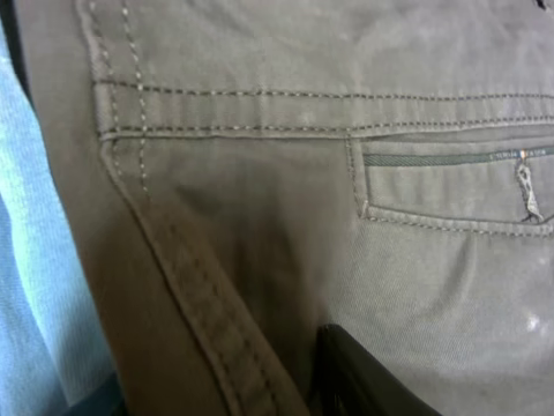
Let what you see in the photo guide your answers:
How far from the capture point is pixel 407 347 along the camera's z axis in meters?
0.125

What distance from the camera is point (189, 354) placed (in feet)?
0.247

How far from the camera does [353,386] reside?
0.067 m

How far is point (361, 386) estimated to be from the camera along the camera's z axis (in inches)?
2.52

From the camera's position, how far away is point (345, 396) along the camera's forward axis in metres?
0.073
